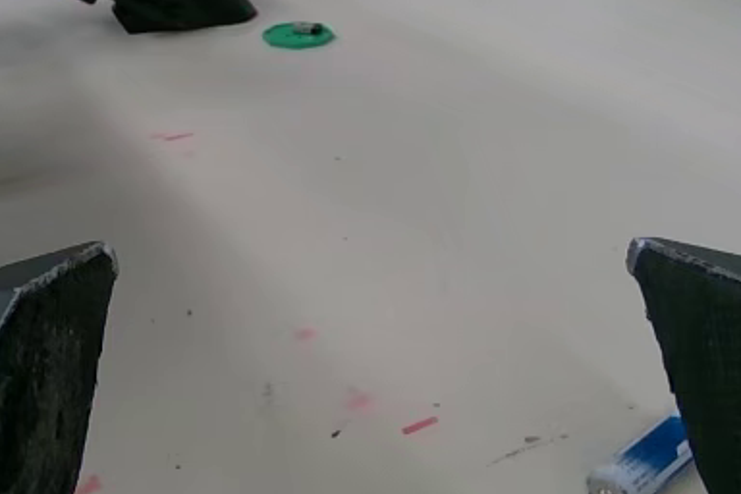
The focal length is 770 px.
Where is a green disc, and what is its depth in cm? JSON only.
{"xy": [290, 33], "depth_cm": 54.6}
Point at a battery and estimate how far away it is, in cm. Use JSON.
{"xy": [655, 458], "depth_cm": 19.2}
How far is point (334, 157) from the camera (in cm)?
38.0
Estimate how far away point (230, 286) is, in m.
0.283
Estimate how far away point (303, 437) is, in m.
0.221
